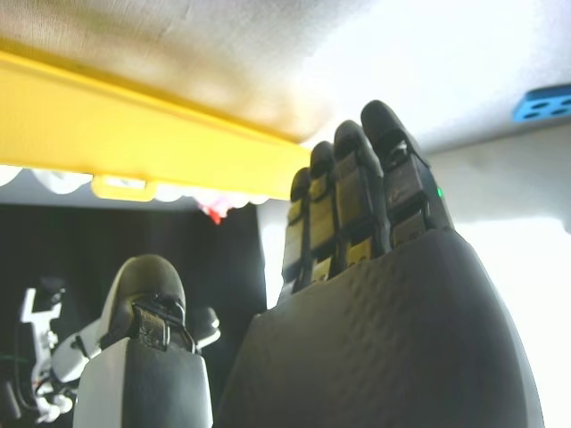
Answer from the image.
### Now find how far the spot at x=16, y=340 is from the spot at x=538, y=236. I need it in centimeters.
around 62.1 cm

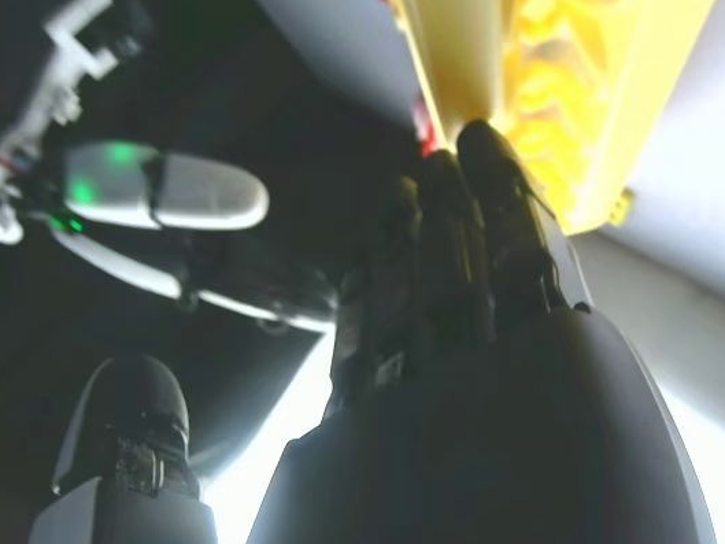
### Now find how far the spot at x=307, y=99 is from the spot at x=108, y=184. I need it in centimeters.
around 55.8 cm

